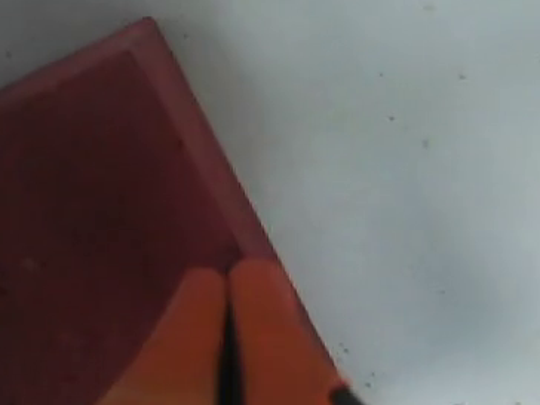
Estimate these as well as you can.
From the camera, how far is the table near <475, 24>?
about 7.1 inches

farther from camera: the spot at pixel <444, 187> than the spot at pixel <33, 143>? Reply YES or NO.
YES

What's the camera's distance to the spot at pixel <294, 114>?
about 7.1 inches

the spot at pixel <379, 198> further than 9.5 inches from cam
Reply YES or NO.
NO

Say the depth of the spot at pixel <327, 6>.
about 6.8 inches

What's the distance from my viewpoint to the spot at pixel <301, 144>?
about 7.2 inches

